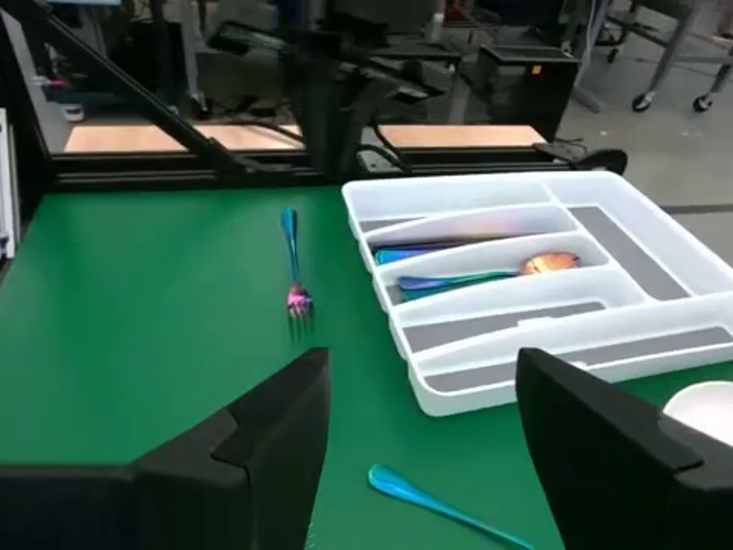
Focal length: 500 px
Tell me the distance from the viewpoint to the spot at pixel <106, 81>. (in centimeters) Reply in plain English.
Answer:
Along the camera's viewing axis, the spot at pixel <106, 81> is 53.6 centimeters out.
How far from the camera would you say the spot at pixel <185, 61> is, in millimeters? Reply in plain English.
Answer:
In camera coordinates, the spot at pixel <185, 61> has a depth of 2507 millimeters.
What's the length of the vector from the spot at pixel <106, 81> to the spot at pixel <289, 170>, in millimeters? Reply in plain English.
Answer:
From the spot at pixel <106, 81> to the spot at pixel <289, 170> it is 221 millimeters.
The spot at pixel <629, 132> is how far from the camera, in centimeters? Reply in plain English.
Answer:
Along the camera's viewing axis, the spot at pixel <629, 132> is 307.5 centimeters out.
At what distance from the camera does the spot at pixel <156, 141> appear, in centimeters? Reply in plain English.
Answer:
From the lens, the spot at pixel <156, 141> is about 69.4 centimeters away.
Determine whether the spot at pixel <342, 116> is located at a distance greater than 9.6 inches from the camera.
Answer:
Yep
